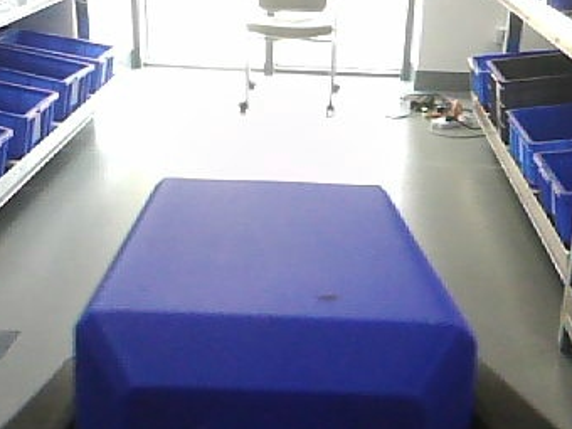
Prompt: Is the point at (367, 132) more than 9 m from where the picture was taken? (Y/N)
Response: N

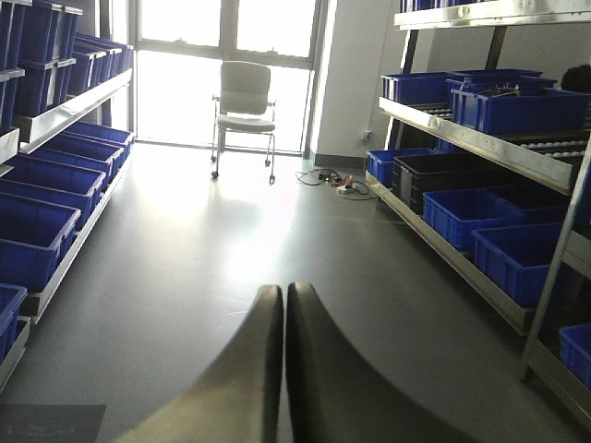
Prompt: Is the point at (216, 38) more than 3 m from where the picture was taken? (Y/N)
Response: Y

